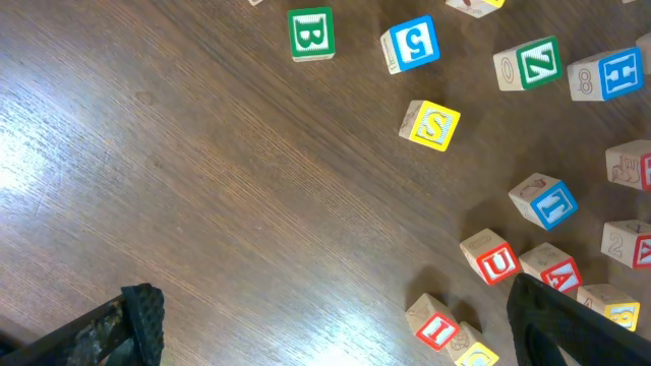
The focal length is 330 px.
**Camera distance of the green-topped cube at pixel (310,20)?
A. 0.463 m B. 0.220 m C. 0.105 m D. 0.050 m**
B

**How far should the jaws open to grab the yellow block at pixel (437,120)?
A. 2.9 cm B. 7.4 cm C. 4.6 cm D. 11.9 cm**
A

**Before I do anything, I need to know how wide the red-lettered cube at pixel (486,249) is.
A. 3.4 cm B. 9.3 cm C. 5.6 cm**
A

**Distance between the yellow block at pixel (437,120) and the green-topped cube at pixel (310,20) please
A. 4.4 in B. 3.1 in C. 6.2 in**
A

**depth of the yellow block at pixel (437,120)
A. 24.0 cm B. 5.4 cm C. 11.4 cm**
A

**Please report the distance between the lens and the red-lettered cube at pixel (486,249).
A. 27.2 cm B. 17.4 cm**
A

